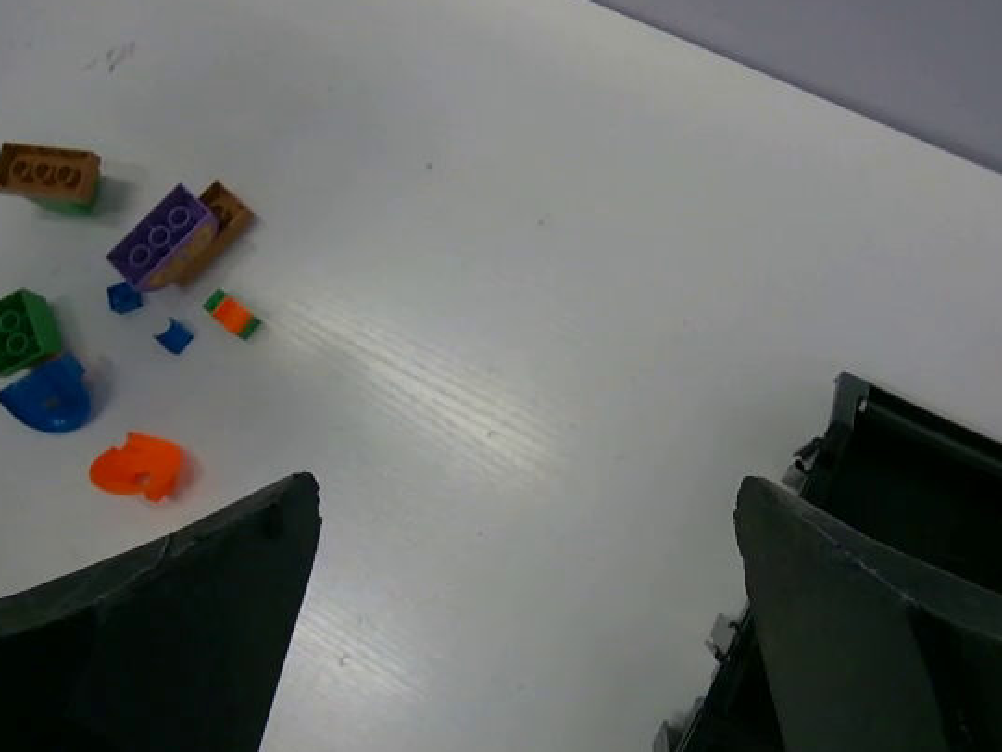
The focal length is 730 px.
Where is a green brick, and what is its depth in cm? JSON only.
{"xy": [19, 323], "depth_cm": 43.8}
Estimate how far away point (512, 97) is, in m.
0.453
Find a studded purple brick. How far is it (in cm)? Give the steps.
Position in the image: (178, 228)
Endpoints: (127, 281), (203, 205)
Apparent size = √((203 - 127)² + (281 - 205)²) = 107 px
True size ≈ 6.3 cm
Distance from the camera = focal length · true size / apparent size = 730 · 6.3 / 107 = 43.0 cm
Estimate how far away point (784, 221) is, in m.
0.417
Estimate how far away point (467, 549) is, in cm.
40.1
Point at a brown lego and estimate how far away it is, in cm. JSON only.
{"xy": [36, 173], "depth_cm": 44.8}
